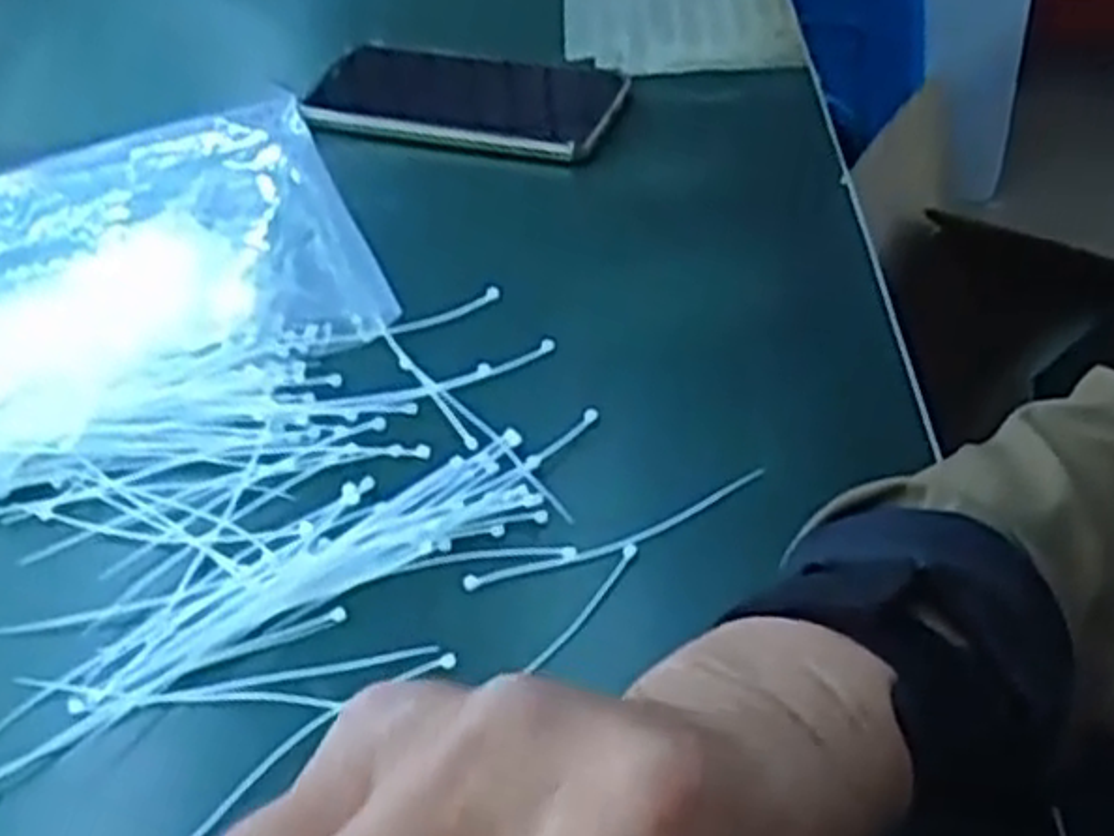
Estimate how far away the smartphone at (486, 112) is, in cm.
65.2
